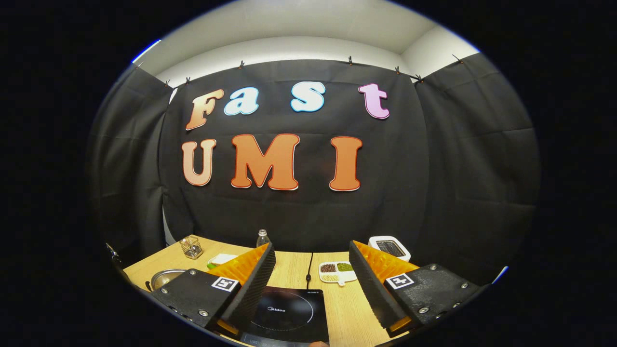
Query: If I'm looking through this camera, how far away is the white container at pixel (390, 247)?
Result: ~433 mm.
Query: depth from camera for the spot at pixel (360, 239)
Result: ~778 mm.
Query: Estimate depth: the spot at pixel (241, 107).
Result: ~749 mm.
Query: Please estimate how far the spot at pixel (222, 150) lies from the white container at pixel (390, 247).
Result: ~943 mm.
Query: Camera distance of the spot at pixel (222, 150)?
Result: ~750 mm.
